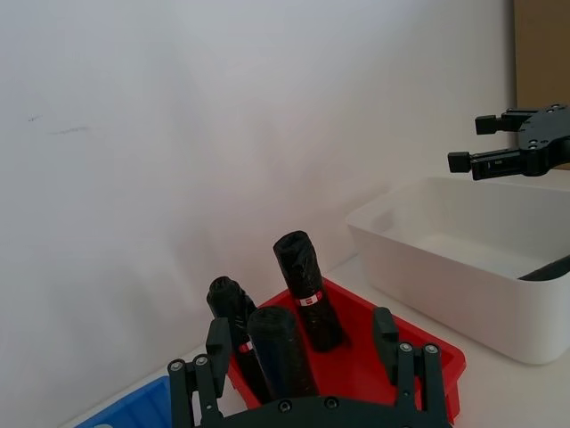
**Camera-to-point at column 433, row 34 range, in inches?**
Approximately 25.9 in

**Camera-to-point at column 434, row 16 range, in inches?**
Approximately 25.6 in

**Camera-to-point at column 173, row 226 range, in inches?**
Approximately 19.3 in

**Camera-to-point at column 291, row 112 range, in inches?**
Approximately 21.6 in

